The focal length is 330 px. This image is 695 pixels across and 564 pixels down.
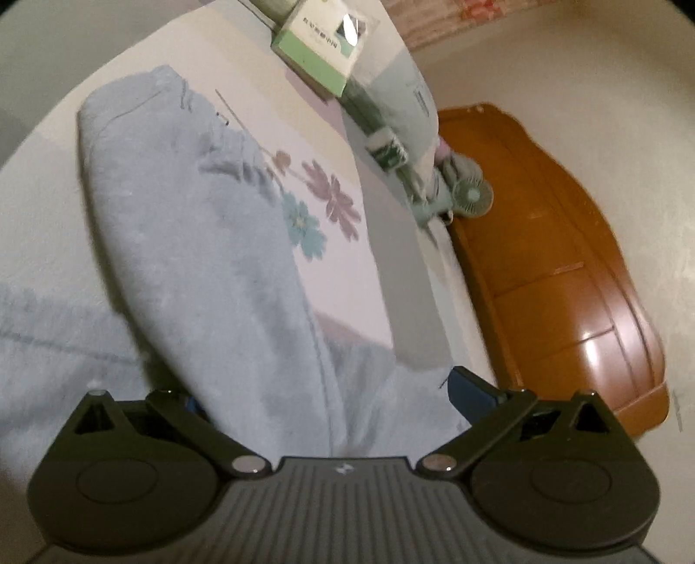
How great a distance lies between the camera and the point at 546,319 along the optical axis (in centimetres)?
90.3

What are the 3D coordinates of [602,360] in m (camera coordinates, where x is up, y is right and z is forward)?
(-0.217, 0.828, 0.768)

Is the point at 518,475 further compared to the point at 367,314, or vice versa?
the point at 367,314

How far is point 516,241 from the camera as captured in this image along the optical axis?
106.7 cm

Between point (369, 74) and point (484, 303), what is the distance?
78.5 centimetres

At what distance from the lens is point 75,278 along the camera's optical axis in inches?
3.64

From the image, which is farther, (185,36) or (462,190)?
(462,190)

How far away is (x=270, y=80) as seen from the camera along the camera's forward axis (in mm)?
349

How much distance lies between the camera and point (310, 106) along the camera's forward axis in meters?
0.444

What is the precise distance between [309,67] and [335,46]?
99 millimetres

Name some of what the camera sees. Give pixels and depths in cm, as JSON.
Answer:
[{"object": "orange wooden cabinet", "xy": [555, 269], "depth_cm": 96.0}]

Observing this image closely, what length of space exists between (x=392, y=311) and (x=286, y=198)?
0.587ft

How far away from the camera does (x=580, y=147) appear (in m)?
1.185

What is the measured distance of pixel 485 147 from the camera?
1338mm

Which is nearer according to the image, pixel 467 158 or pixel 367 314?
pixel 367 314

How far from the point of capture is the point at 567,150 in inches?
47.94

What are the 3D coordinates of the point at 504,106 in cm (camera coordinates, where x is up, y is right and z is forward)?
(111.3, 96.1, 152.3)

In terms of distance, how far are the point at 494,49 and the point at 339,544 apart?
9.170 feet
